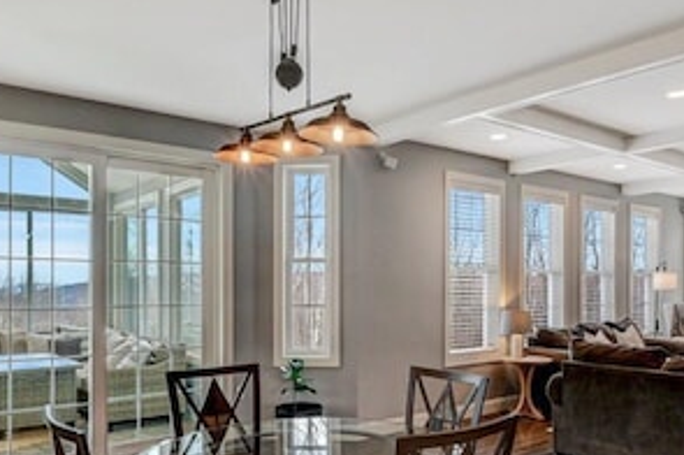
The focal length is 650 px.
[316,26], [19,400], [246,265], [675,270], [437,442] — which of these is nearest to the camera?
[437,442]

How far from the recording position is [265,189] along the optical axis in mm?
5657

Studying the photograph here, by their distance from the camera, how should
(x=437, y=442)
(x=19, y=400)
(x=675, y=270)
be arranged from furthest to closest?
(x=675, y=270) > (x=19, y=400) > (x=437, y=442)

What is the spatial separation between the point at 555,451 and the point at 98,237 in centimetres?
380

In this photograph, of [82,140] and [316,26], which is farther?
[82,140]

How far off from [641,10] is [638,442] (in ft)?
9.07

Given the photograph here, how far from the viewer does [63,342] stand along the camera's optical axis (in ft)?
15.4

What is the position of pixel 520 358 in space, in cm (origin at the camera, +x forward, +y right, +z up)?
(647, 182, -134)

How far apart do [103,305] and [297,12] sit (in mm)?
2701

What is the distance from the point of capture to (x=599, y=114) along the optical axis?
5.35 metres

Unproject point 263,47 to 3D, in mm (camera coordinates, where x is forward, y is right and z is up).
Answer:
(3795, -437, 1013)

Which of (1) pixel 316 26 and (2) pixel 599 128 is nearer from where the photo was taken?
(1) pixel 316 26

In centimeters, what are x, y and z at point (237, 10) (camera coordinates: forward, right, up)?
(329, -50, 106)

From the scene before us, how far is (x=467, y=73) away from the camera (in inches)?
165

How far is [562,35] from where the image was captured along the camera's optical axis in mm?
3527

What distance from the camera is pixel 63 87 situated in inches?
180

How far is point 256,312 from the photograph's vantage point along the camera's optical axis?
5.58 metres

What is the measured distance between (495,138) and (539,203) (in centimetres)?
180

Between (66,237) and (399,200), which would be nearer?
(66,237)

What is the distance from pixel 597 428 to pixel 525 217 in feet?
10.5

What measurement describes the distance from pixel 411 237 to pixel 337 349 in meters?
1.30

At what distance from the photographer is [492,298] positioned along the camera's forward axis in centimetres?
685

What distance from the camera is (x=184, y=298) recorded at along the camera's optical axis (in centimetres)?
529
